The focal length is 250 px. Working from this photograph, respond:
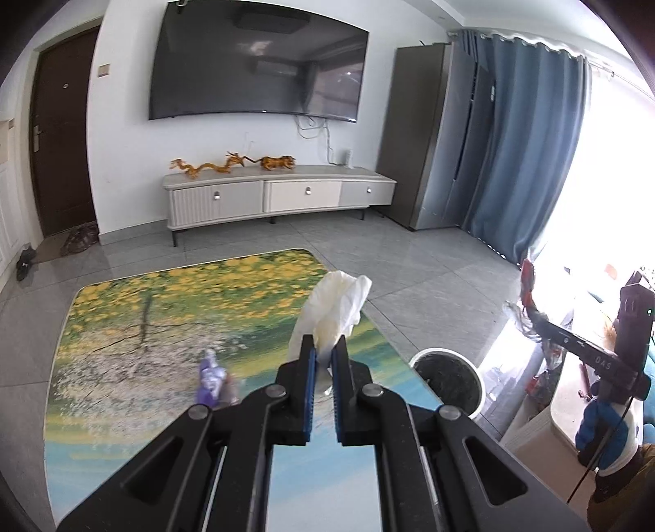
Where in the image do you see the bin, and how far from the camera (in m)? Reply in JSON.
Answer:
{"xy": [446, 379], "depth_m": 0.662}

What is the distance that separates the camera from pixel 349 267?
1482 mm

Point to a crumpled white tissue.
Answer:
[334, 305]

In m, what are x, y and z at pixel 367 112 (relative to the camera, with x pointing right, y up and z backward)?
(0.382, 1.435, -1.852)

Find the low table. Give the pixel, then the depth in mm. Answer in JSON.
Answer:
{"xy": [123, 336], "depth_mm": 318}

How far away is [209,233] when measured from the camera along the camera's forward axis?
157.6 centimetres

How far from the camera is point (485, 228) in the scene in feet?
7.171

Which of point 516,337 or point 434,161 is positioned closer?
point 516,337

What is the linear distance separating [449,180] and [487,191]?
20.22 inches

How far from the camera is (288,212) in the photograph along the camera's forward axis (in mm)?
1723

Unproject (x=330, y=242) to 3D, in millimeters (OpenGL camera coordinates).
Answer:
(48, 232, -1709)

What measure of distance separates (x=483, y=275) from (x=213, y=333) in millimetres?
1927

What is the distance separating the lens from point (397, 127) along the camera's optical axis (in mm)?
1898

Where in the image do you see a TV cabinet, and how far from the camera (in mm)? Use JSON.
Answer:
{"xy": [278, 197], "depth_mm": 1611}

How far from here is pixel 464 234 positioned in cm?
236.0

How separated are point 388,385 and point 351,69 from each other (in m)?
2.120

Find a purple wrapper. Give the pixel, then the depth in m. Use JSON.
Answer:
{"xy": [211, 377], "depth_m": 0.270}

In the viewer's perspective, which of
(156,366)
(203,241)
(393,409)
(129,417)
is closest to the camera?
(393,409)

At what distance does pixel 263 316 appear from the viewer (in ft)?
1.372

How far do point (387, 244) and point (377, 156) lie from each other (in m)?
0.990

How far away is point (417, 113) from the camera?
1.671 metres

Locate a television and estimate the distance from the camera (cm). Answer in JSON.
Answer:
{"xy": [258, 66], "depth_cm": 118.3}

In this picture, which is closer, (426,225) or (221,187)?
(221,187)
